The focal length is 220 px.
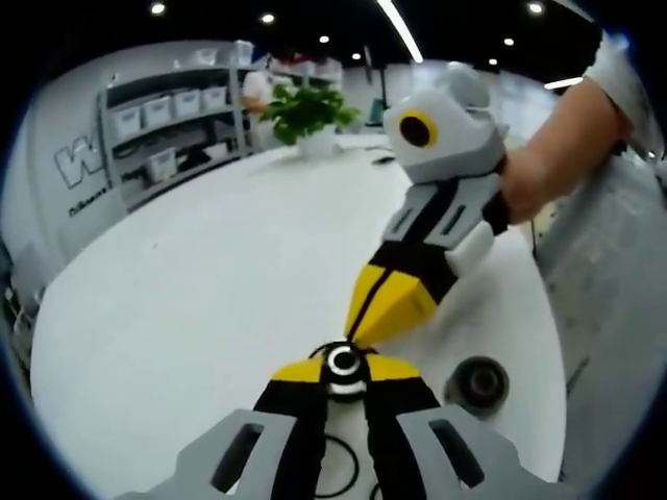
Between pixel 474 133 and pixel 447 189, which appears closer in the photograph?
pixel 474 133

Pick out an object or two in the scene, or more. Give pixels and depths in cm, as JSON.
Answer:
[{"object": "small round silver metal wheel", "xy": [343, 361], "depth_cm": 12.2}]

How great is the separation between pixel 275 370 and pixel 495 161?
0.208m

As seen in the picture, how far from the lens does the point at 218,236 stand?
31.4 centimetres

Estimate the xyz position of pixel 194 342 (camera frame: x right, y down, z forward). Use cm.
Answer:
(-12.8, 7.6, 15.5)

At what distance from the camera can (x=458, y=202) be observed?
120 mm

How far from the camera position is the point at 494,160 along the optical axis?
109mm

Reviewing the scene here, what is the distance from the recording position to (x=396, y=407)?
61 millimetres

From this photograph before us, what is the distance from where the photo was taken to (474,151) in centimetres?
10.6

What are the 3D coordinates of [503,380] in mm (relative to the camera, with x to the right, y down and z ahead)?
(100, 76, 90)

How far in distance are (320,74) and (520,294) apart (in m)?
4.424

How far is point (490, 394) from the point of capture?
8.7 cm

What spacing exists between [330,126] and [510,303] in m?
0.787

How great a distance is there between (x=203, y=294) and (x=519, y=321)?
0.316 meters

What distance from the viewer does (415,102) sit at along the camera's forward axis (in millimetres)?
110

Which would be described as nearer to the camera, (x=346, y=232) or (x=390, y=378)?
(x=390, y=378)

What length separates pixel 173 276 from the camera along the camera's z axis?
23.6cm

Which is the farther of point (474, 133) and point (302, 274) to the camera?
point (302, 274)
